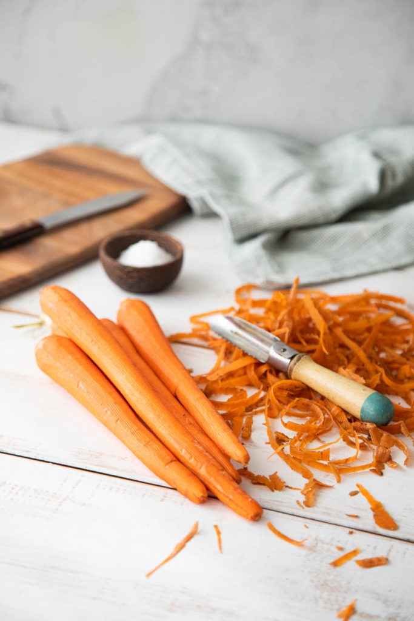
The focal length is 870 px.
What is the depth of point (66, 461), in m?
0.559
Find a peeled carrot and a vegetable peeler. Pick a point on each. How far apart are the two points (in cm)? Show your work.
Peeled carrot: at (143, 395), depth ≈ 57.4 cm
Vegetable peeler: at (305, 369), depth ≈ 60.2 cm
Difference in the image plane ≈ 11.2 cm
Depth difference = 60.2 - 57.4 = 2.8 cm
Total distance = sqrt(difference in the image plane^2 + depth difference^2) = sqrt(11.2^2 + 2.8^2) = 11.5 cm
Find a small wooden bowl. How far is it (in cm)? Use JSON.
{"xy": [140, 274], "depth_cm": 71.8}
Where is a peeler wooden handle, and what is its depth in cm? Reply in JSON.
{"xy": [342, 391], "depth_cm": 58.4}
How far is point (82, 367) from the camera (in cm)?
59.5
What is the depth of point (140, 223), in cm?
85.1
